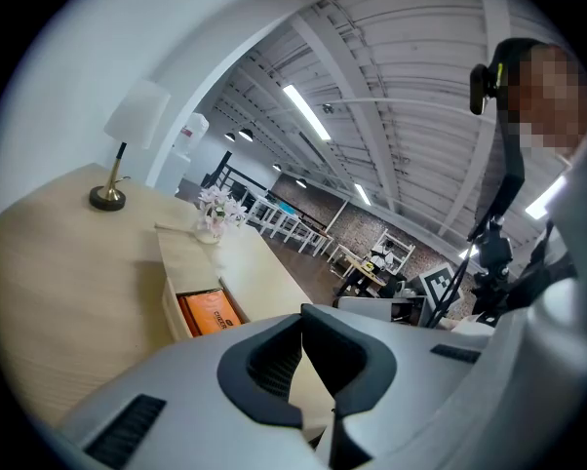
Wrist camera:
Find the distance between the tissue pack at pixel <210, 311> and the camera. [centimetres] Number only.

21

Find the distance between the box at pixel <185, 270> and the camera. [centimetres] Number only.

26

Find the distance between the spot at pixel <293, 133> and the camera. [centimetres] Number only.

382

